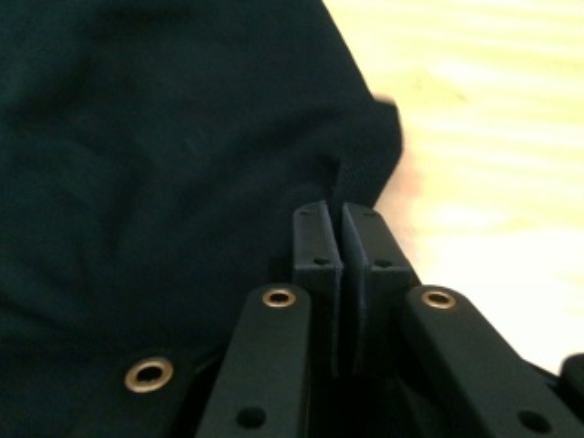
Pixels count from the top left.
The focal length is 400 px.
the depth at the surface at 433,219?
0.14 metres
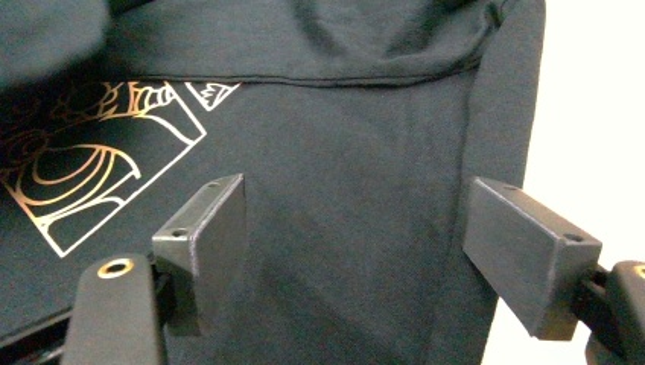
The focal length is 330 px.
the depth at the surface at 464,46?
0.15 metres
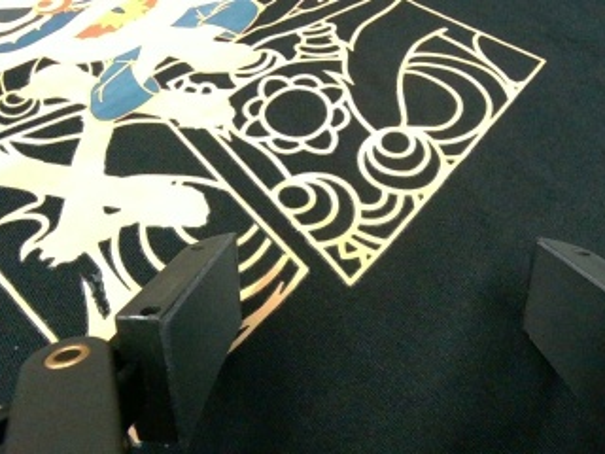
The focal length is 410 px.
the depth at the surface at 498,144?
0.12 metres
